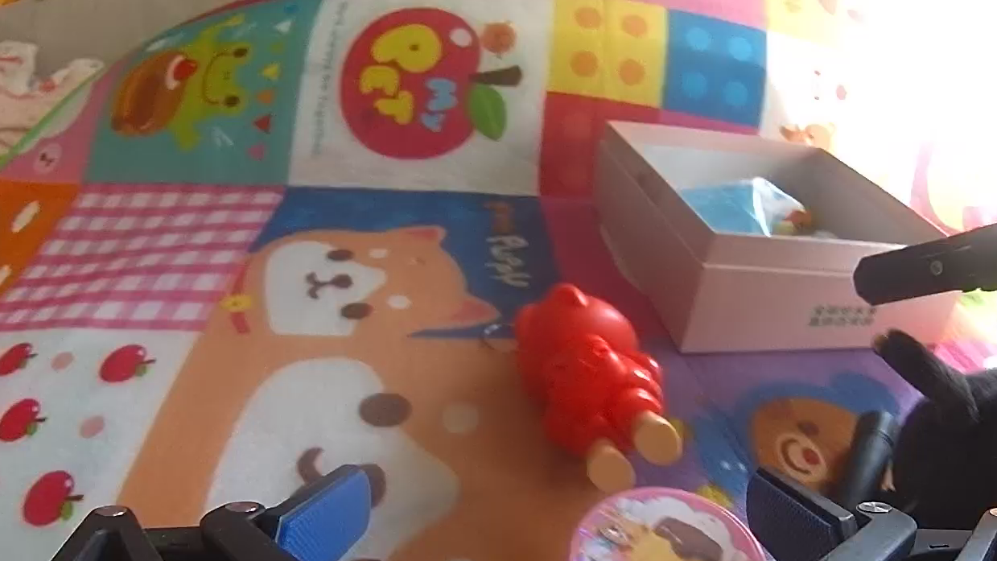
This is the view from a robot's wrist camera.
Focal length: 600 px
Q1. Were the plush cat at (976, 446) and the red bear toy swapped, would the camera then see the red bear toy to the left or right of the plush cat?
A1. right

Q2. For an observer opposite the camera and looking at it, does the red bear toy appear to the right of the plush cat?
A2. yes

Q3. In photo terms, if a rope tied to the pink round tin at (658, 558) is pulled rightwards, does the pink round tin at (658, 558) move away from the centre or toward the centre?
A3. away from the centre

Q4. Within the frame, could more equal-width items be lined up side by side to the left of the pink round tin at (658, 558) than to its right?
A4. yes

